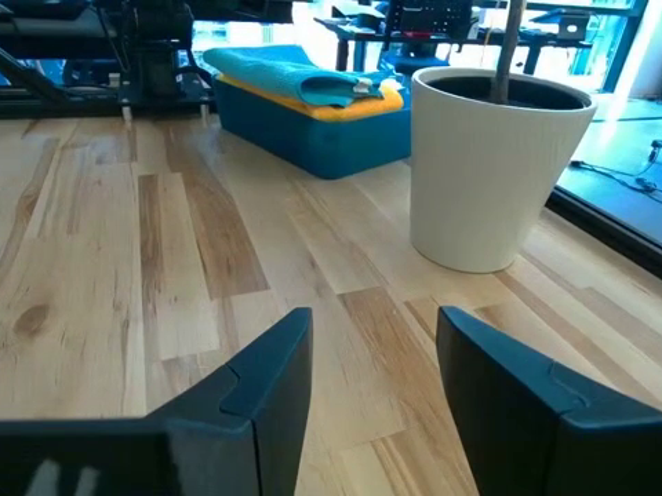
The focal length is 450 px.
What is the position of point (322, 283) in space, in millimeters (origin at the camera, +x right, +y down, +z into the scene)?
(-7, 27, 346)

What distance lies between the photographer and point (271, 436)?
0.215 ft

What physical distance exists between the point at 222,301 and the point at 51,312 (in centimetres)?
11.1

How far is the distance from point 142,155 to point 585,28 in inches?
129.83

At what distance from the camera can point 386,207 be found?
1.531 feet

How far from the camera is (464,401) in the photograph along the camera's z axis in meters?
0.09

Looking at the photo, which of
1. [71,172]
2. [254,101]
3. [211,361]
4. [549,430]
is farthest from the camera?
[254,101]

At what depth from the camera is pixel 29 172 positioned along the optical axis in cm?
47.9

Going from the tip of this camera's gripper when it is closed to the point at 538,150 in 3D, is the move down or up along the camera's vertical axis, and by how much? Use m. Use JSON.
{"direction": "up", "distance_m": 0.084}

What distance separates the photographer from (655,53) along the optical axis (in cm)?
449.1

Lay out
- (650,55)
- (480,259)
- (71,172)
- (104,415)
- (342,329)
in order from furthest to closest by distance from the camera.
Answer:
(650,55) > (71,172) > (480,259) > (342,329) > (104,415)

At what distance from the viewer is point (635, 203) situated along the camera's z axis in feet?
8.85

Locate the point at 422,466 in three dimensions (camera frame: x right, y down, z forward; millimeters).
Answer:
(46, 109, 221)

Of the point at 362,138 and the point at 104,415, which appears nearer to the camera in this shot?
the point at 104,415

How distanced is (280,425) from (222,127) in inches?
24.98

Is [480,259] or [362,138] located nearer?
[480,259]

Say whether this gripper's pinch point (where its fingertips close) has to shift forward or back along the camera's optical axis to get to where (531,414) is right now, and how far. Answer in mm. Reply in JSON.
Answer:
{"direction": "back", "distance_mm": 45}

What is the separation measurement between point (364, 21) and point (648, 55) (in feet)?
11.36

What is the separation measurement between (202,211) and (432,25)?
2896 mm

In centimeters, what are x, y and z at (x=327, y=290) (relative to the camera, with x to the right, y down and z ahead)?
(-0.3, 3.2, 33.8)

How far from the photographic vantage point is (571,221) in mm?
462

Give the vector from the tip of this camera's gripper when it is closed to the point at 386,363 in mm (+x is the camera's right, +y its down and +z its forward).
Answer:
(23, 53, 169)

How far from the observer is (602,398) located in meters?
0.06

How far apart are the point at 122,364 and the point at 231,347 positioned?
63 mm

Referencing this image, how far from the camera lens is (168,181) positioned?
487mm

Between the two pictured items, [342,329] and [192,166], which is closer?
[342,329]

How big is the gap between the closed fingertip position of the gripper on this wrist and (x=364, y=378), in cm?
16.9
